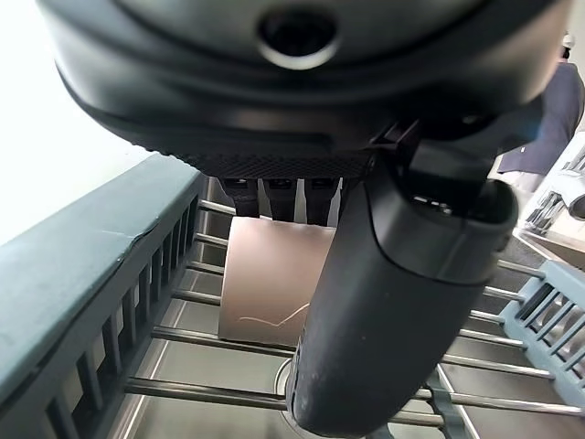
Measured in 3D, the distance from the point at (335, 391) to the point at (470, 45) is 9 centimeters.
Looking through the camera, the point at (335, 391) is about 8 centimeters away.
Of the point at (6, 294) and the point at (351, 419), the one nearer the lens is the point at (6, 294).
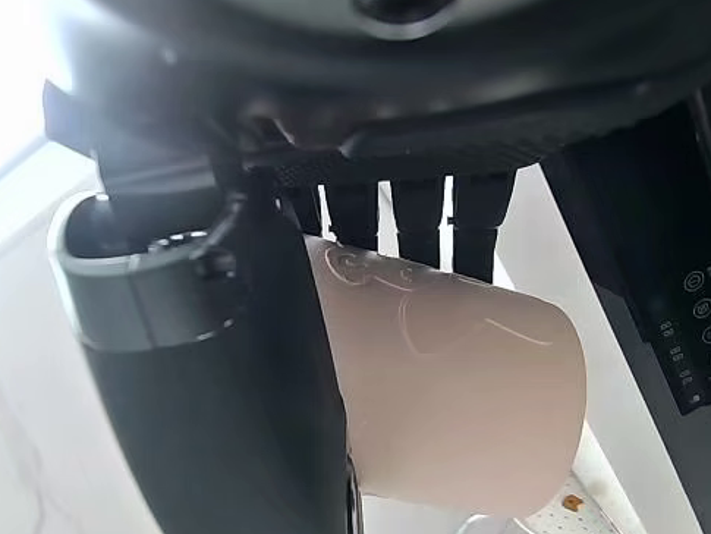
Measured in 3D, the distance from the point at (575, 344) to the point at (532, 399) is 2 centimeters.
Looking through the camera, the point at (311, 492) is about 7 centimeters away.
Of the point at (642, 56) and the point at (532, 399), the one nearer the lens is the point at (642, 56).
